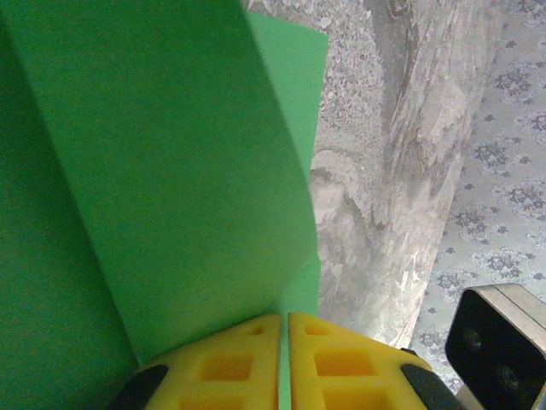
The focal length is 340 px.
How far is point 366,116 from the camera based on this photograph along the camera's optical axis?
0.433 feet

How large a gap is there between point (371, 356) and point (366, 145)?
9.5cm

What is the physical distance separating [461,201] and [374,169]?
19.66 inches

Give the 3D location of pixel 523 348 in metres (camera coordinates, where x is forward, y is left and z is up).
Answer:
(0.114, -0.085, -0.049)

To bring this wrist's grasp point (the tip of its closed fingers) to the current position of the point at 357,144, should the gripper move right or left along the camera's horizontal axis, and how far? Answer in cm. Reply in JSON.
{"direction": "right", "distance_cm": 3.1}

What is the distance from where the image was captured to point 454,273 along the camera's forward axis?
0.589 m

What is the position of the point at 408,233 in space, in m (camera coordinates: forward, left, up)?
(0.273, -0.107, -0.023)

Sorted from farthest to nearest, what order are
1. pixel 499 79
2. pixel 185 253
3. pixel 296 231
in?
pixel 499 79 → pixel 296 231 → pixel 185 253

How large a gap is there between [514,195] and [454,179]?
0.547ft

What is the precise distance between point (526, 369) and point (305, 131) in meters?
0.111

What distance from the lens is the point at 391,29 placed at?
12.9 centimetres

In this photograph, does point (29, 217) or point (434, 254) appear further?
point (434, 254)

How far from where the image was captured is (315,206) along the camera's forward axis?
4.50 inches

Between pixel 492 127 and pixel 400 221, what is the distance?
17.00 inches

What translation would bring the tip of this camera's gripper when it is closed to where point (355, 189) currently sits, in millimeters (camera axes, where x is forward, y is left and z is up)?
(50, -32, 42)

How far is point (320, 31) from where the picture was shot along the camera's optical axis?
89 millimetres

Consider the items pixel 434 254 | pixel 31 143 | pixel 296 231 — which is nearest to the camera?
pixel 31 143

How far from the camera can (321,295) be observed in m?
0.142

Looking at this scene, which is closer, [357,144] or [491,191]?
[357,144]

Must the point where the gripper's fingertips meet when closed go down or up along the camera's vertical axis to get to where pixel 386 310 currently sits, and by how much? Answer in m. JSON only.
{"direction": "down", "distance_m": 0.056}

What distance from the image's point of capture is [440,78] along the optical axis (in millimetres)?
221

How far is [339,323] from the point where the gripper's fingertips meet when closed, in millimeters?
94

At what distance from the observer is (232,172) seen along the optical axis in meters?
0.070

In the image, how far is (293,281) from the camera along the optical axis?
0.098 metres

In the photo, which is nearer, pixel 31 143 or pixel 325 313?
pixel 31 143

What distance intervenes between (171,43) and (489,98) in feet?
2.071

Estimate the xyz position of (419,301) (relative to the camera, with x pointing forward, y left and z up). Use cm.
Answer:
(48.6, -20.8, -14.1)
